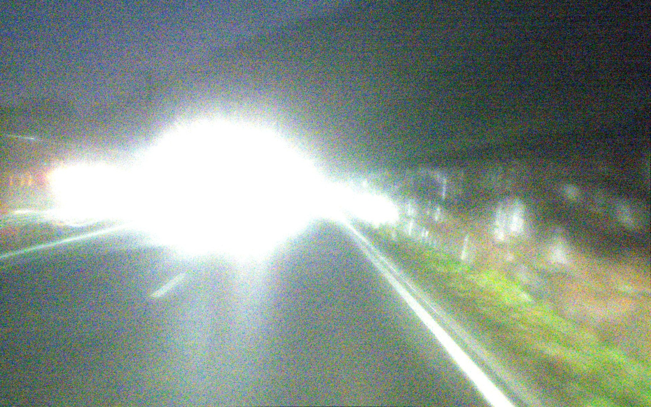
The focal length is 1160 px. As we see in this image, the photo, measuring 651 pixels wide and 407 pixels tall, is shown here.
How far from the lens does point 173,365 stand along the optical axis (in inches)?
384

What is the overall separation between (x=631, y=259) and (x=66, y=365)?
4.75 m

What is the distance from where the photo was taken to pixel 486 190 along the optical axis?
18235 millimetres

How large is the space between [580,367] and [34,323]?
5900 mm

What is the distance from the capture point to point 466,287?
15.7 metres

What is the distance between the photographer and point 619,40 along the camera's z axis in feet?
89.2

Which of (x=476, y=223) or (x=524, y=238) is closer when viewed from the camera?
(x=524, y=238)

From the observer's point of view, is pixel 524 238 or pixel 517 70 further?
pixel 517 70

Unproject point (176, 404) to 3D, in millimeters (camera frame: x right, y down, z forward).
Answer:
(-1038, 1436, 8188)

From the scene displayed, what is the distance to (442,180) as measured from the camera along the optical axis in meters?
25.1

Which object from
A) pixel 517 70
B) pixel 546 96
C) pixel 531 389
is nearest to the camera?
pixel 531 389

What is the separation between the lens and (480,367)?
32.7 ft

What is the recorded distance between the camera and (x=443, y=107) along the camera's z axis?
201ft

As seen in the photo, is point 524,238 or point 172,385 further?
point 524,238

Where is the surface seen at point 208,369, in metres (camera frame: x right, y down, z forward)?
(-0.95, 1.39, 9.59)

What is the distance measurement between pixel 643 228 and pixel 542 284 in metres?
3.50

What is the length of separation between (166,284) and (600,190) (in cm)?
776

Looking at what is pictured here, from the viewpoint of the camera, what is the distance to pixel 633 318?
30.5ft

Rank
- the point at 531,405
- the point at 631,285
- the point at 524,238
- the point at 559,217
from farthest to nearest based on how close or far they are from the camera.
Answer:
1. the point at 524,238
2. the point at 559,217
3. the point at 631,285
4. the point at 531,405

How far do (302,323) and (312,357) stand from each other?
8.01 feet

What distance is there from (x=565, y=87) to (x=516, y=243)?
19.5 m

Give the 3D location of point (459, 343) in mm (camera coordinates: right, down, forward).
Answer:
(1317, 1383, 11217)

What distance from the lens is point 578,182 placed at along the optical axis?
12308 mm
